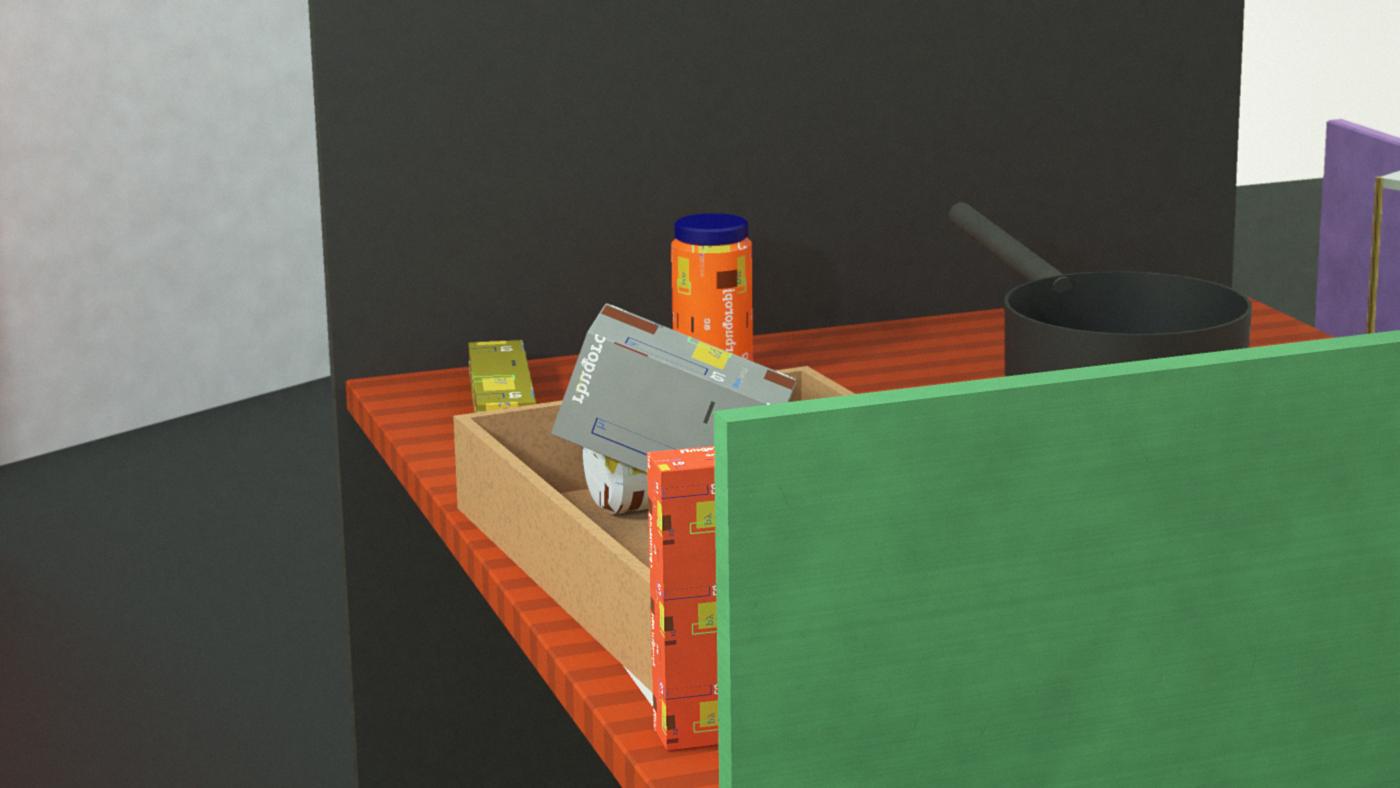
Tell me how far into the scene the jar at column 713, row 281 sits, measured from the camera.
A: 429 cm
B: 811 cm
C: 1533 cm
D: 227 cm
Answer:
D
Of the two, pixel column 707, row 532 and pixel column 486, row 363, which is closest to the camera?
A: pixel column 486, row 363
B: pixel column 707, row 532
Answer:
B
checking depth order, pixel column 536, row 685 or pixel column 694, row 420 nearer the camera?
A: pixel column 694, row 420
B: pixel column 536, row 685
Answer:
A
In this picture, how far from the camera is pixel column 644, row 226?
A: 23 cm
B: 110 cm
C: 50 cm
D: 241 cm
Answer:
D
